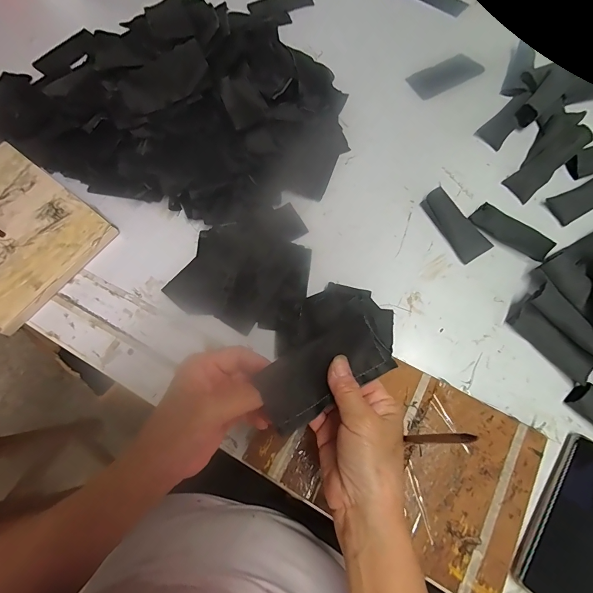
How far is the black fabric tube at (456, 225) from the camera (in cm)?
45.5
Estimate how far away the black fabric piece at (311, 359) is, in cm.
27.4
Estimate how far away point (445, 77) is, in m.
0.559
